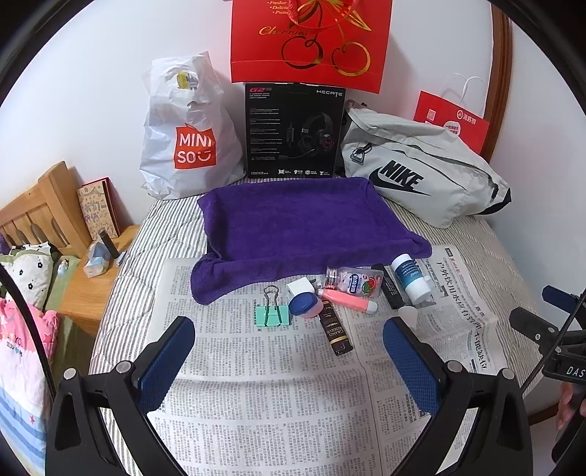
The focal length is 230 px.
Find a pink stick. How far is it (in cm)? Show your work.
Position in the image: (348, 299)
Endpoints: (318, 292), (377, 309)
Span in pixels = √((377 - 318)² + (309 - 292)²) = 61 px
Real span ≈ 8.5 cm
Depth = focal length × real span / span in pixels = 230 × 8.5 / 61 = 32.0 cm
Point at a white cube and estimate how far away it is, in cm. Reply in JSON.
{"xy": [299, 286], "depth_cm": 29.0}
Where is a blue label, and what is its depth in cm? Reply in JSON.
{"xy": [410, 280], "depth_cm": 29.6}
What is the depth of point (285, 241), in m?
0.37
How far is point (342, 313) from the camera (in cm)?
29.2
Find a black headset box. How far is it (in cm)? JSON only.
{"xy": [295, 130], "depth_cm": 43.8}
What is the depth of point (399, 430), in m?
0.18
